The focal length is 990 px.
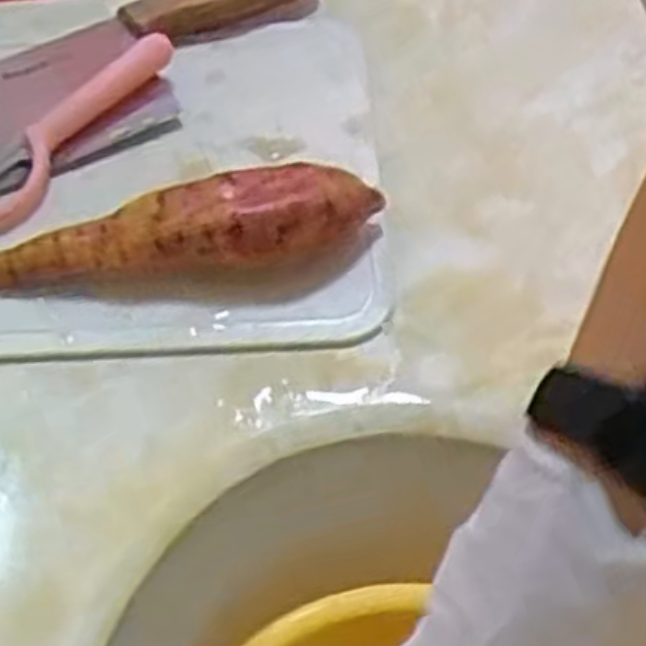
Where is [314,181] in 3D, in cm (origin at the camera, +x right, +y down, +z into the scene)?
(-0.4, -6.5, 45.5)

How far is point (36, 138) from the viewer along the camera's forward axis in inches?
19.56

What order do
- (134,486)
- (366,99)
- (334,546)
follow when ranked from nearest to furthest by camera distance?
(134,486)
(334,546)
(366,99)

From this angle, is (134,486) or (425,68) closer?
(134,486)

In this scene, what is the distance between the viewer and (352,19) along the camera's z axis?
22.70 inches

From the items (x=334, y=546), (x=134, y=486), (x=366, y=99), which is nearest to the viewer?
(x=134, y=486)

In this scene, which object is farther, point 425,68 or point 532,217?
point 425,68

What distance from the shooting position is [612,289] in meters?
0.34

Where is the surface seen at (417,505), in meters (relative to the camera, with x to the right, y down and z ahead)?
(0.044, 0.084, 0.459)

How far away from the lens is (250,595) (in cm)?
46.2

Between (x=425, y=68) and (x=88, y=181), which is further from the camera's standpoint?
(x=425, y=68)

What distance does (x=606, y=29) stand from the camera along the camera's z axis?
57.7cm

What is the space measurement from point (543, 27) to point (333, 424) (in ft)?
0.94

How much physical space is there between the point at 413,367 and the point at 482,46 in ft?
0.73

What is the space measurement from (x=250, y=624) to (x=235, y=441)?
0.10 metres

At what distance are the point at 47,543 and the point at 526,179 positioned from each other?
0.977 feet

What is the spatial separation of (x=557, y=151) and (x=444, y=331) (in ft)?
0.44

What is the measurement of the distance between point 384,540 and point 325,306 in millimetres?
113

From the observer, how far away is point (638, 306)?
33.8 centimetres

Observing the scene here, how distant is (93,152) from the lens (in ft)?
1.67

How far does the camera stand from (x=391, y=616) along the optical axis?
0.45 meters

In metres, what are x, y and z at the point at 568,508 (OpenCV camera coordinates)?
(0.079, 0.060, 0.325)

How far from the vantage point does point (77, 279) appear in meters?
0.46
